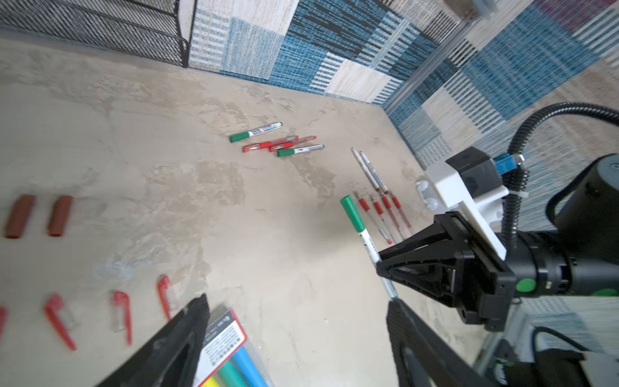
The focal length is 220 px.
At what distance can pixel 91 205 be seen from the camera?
260mm

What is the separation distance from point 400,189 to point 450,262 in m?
0.458

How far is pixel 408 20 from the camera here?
61.7 centimetres

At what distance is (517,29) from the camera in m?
0.604

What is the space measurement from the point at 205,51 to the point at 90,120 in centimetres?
26.5

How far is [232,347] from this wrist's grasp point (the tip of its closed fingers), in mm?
204

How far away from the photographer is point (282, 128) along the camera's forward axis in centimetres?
50.5

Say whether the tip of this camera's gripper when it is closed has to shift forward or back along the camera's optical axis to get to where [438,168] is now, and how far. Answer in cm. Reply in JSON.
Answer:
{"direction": "forward", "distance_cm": 10.7}

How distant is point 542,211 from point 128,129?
38.41 inches

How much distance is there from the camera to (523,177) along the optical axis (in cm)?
18.1

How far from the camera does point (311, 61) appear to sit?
0.600m

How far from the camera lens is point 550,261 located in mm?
193

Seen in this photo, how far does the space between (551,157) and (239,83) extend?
0.825 meters

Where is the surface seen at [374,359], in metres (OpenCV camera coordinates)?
(0.121, 0.253, 0.339)

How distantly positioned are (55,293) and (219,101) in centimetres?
36.1

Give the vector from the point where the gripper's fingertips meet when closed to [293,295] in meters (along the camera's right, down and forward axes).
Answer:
(-0.005, 0.103, 0.232)

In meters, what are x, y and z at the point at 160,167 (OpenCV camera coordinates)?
(-0.203, -0.027, 0.322)

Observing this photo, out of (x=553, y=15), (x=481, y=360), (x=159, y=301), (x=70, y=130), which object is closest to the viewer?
(x=159, y=301)

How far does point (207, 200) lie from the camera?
0.332 m

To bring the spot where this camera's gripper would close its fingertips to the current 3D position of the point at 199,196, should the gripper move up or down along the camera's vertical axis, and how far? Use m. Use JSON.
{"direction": "up", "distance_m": 0.037}

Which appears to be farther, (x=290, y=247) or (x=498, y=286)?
(x=290, y=247)

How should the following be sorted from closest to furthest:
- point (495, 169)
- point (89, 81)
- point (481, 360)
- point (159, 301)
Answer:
point (495, 169) → point (159, 301) → point (89, 81) → point (481, 360)

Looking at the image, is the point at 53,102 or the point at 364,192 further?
the point at 364,192

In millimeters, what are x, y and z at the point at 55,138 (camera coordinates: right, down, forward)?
(-308, -57, 276)

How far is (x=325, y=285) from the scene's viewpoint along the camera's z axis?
361 mm

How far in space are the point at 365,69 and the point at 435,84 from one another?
0.934ft

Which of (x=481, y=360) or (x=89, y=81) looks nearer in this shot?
(x=89, y=81)
